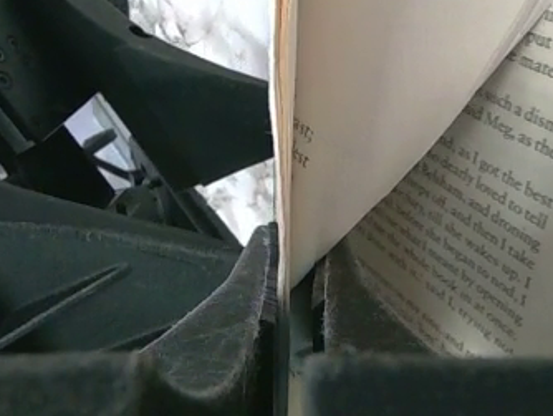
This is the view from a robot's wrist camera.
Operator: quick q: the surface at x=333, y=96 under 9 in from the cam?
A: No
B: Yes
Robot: B
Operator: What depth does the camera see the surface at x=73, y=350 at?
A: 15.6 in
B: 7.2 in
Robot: B
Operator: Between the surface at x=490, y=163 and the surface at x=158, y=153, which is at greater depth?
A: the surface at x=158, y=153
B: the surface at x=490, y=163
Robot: A
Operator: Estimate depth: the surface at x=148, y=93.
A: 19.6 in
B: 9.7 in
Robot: B
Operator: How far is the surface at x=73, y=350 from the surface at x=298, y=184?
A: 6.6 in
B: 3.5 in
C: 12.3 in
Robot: B
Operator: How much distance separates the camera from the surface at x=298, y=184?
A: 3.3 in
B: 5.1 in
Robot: B
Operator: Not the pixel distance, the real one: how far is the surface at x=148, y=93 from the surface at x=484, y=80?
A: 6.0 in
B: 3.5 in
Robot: A
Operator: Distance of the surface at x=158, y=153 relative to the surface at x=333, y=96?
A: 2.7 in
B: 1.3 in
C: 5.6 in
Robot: C
